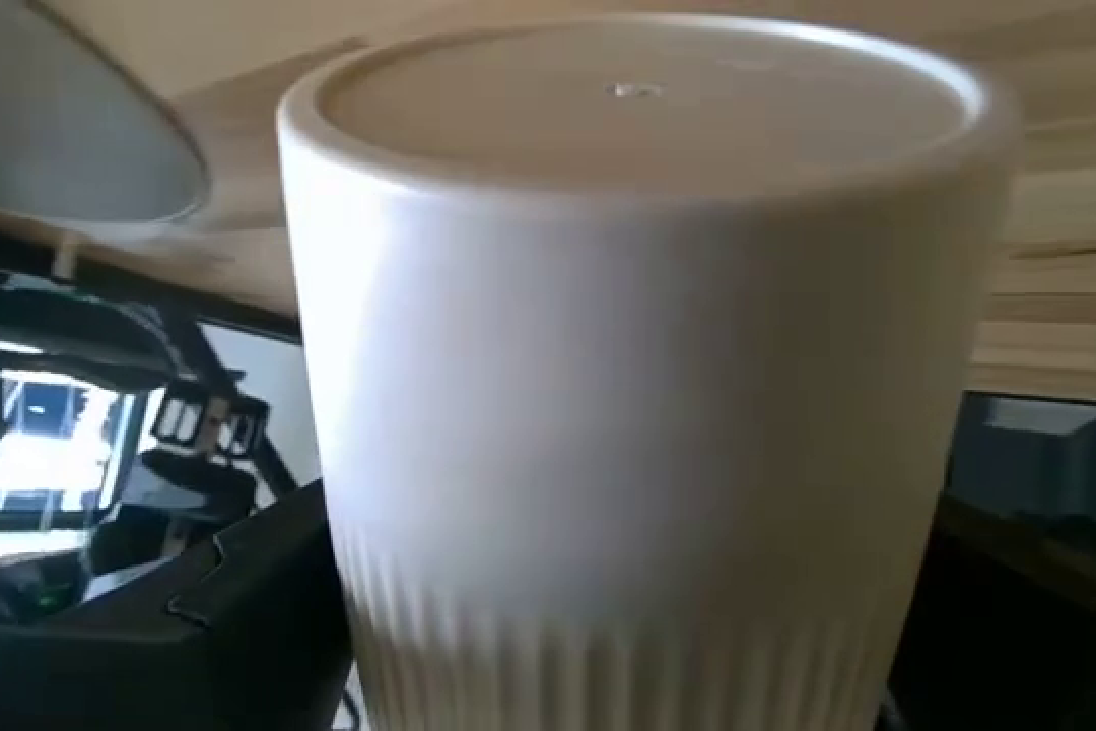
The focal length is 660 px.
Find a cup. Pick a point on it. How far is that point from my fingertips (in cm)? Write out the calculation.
Where the fingertips would meet: pixel (615, 478), depth: about 10.9 cm
Cup: pixel (648, 214), depth: about 4.2 cm
Ahead = object depth - fingertip depth = 4.2 - 10.9 = -6.7 cm
Right of the fingertips: about -0.4 cm
Down from the fingertips: about -2.8 cm
Total distance = sqrt(ahead^2 + right^2 + down^2) = sqrt((-6.7)^2 + (-0.4)^2 + (-2.8)^2) = 7.3 cm
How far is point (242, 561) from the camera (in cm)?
6.8
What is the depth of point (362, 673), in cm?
7.7
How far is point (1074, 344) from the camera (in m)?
0.225
